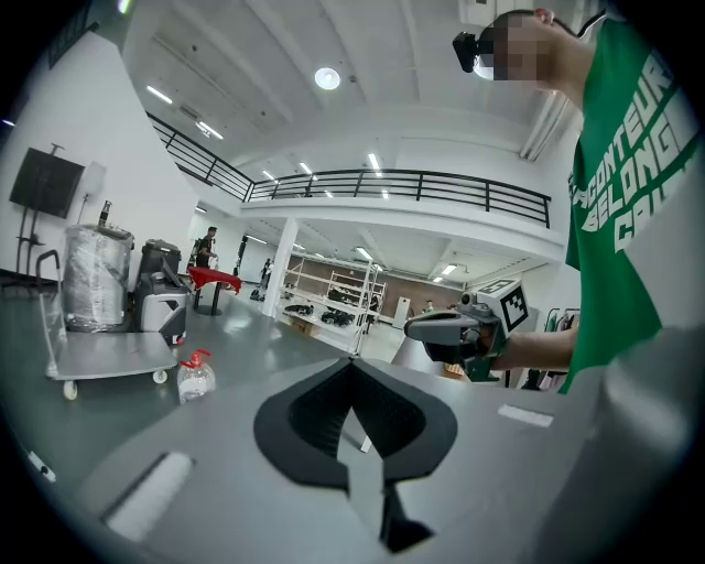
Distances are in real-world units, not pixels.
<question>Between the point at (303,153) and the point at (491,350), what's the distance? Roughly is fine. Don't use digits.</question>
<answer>seven hundred fifty-eight centimetres</answer>
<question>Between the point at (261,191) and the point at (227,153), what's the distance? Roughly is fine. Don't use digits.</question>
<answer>three hundred ninety-three centimetres</answer>
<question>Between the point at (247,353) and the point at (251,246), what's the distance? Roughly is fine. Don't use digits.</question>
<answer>six hundred eighteen centimetres</answer>
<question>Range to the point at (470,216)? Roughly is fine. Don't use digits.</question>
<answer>two hundred twenty-one centimetres</answer>
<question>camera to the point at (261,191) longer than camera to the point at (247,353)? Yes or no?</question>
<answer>yes</answer>
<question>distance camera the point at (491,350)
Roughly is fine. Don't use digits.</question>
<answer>nineteen centimetres</answer>
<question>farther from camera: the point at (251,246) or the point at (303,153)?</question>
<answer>the point at (251,246)</answer>
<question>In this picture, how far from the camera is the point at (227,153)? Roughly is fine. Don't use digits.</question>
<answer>five hundred forty centimetres</answer>
